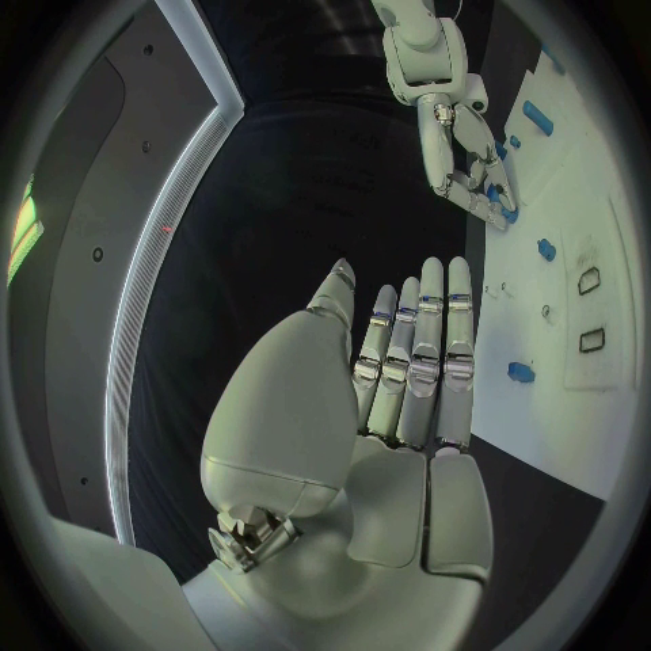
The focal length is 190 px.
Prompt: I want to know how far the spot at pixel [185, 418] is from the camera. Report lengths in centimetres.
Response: 67.7

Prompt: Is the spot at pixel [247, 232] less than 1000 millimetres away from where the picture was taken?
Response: yes

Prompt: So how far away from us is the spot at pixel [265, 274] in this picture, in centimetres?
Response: 70.9

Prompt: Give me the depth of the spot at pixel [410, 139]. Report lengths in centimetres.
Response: 68.6

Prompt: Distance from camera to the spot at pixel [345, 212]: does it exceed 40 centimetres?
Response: yes

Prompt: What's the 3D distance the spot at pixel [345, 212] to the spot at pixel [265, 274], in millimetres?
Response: 379

